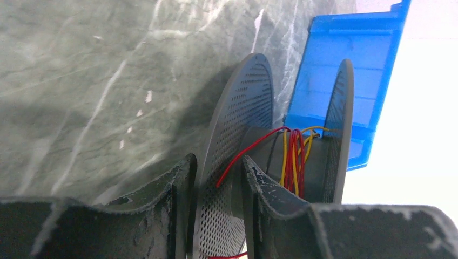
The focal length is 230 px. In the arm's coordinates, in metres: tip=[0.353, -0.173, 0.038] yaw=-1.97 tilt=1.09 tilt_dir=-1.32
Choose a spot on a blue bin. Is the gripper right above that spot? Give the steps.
Blue bin: pixel (358, 37)
Going straight down, the gripper lands at: (218, 158)
Offset right in the picture ≈ 0.247 m
Offset up in the picture ≈ 0.087 m
Picture right, in the arm's axes = (cos(yaw), sin(yaw)) = (cos(-1.97), sin(-1.97)) = (-0.389, -0.921)
Picture up, in the arm's axes = (-sin(yaw), cos(yaw)) = (0.921, -0.389)
Move = offset right × picture right + offset up × picture up = 0.247 × (-0.389, -0.921) + 0.087 × (0.921, -0.389) = (-0.016, -0.261) m
New position = tip + move = (0.353, -0.173) + (-0.016, -0.261) = (0.337, -0.434) m
Distance to move = √((-0.016)² + (-0.261)²) = 0.261 m
Lined up (within 0.02 m)? 0.261 ≥ 0.02, so no
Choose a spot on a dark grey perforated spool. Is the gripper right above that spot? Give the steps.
Dark grey perforated spool: pixel (243, 107)
Going straight down, the gripper lands at: (218, 158)
Offset right in the picture ≈ 0.042 m
Offset up in the picture ≈ 0.025 m
Picture right, in the arm's axes = (cos(yaw), sin(yaw)) = (cos(-1.97), sin(-1.97)) = (-0.389, -0.921)
Picture up, in the arm's axes = (-sin(yaw), cos(yaw)) = (0.921, -0.389)
Move = offset right × picture right + offset up × picture up = 0.042 × (-0.389, -0.921) + 0.025 × (0.921, -0.389) = (0.007, -0.048) m
New position = tip + move = (0.353, -0.173) + (0.007, -0.048) = (0.360, -0.221) m
Distance to move = √(0.007² + (-0.048)²) = 0.049 m
Lined up (within 0.02 m)? 0.049 ≥ 0.02, so no
